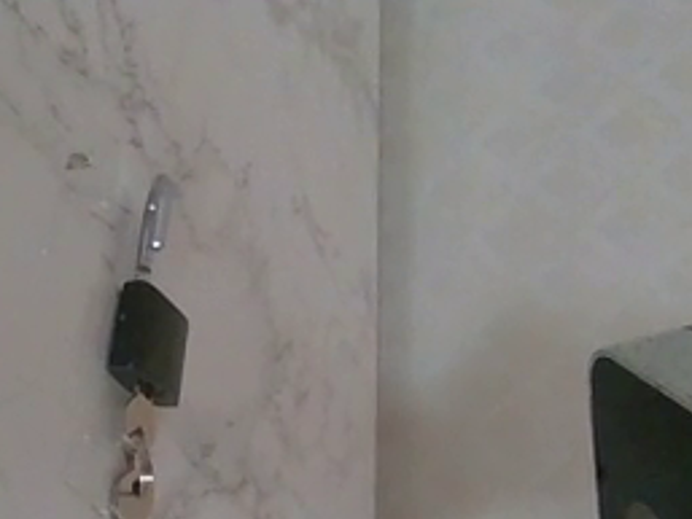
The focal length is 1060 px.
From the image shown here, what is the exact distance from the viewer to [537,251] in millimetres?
735

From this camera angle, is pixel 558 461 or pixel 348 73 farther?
pixel 558 461

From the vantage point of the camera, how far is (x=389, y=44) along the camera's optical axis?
795 mm

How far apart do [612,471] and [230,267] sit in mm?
301

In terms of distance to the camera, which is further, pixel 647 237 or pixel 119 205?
pixel 647 237

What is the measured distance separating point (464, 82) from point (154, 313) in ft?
1.656

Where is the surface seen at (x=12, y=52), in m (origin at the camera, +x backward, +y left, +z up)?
(-0.256, 0.082, 0.051)

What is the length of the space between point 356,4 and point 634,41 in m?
0.202

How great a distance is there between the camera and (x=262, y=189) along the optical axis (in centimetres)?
45.6

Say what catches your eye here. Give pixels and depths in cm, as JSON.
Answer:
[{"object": "wall", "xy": [671, 100], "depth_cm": 74.0}]

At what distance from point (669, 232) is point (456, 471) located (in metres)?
0.205

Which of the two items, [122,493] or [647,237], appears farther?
[647,237]

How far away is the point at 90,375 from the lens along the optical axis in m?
0.286

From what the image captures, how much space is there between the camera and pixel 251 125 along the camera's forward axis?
447 mm

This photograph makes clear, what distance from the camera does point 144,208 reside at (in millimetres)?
329

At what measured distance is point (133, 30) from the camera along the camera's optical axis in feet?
1.086

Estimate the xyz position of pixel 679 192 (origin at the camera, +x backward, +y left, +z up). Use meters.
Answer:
(-0.725, -0.210, 0.040)

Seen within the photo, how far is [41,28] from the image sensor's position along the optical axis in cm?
27.1
